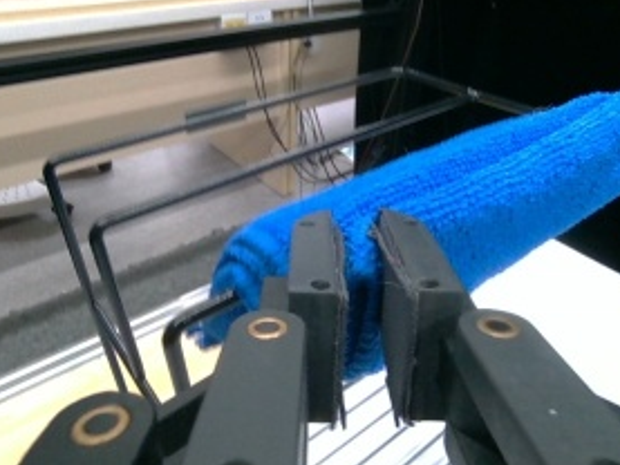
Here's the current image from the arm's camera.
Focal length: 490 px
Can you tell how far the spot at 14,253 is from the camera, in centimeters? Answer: roughly 151.8 cm
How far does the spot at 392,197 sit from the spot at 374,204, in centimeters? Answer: roughly 0.6 cm
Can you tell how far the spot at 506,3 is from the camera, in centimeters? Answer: roughly 130.1 cm
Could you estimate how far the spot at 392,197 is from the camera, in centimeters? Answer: roughly 11.7 cm
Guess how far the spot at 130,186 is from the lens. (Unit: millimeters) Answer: roughly 1861 mm
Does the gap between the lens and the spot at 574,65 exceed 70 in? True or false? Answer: false
